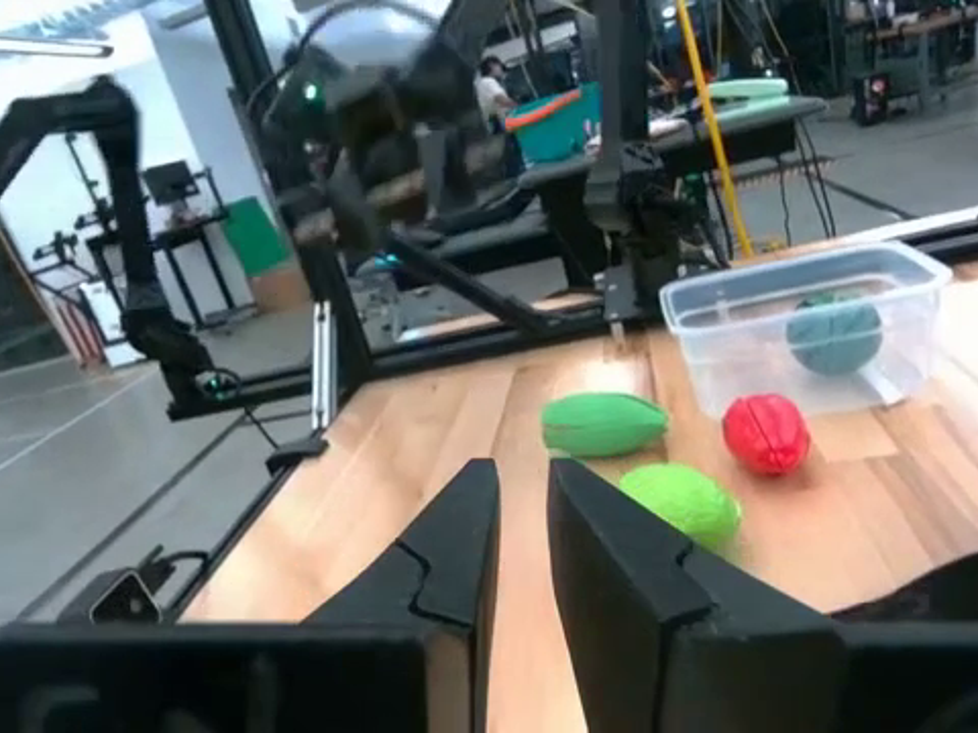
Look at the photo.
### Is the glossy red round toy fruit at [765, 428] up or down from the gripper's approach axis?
Down

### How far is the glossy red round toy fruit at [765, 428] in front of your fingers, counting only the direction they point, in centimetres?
26.2 centimetres

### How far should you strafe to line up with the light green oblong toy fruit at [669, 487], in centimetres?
Right by 9.7 centimetres

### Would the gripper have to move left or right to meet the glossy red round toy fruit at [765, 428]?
Right

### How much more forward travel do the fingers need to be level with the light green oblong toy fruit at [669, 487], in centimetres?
21.3 centimetres

